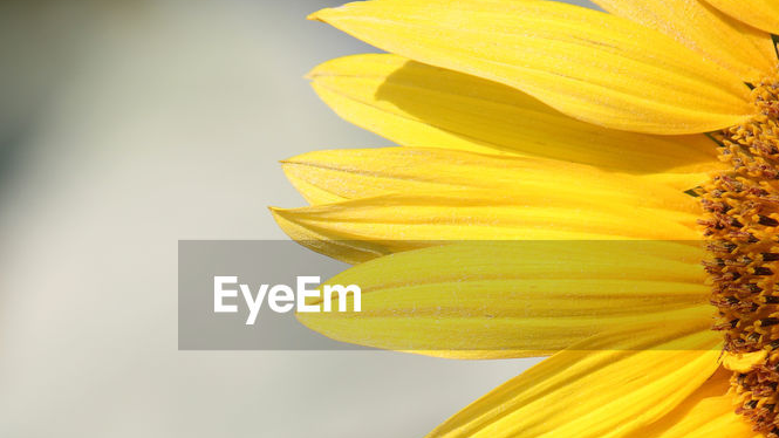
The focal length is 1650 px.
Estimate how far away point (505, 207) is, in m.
0.20
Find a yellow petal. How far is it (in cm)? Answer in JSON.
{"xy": [482, 199], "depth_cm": 20.0}
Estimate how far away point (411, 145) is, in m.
0.21
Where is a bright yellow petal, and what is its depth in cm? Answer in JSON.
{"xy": [558, 56], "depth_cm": 19.9}
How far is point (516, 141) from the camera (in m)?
0.21
